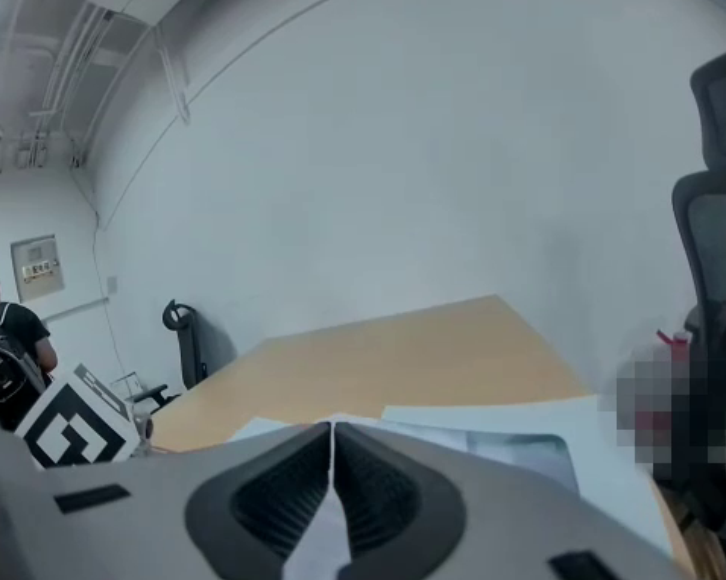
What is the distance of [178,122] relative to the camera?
2.884 ft

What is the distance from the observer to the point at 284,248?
88.9 cm

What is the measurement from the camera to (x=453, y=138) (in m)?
0.651

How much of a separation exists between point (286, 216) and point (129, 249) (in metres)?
1.526

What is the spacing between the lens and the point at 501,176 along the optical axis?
639mm

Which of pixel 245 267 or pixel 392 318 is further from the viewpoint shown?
pixel 245 267

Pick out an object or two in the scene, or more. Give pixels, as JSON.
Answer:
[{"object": "person", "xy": [0, 353]}]

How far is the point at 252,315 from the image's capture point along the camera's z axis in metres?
1.015

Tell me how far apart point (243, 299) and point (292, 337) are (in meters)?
0.332

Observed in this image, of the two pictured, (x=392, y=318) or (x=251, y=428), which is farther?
(x=392, y=318)

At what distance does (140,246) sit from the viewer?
3.889 feet

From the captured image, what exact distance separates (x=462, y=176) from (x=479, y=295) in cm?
38.2

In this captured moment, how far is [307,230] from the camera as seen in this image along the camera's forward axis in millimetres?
846

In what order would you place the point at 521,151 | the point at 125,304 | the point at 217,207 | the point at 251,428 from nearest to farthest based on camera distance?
1. the point at 251,428
2. the point at 521,151
3. the point at 217,207
4. the point at 125,304

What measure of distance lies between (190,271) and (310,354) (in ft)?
3.127

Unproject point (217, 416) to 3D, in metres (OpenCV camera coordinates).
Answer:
(-0.334, 0.295, 0.422)

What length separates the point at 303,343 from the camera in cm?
78.8

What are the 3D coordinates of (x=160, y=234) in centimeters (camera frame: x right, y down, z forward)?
(-124.4, -37.3, 109.4)
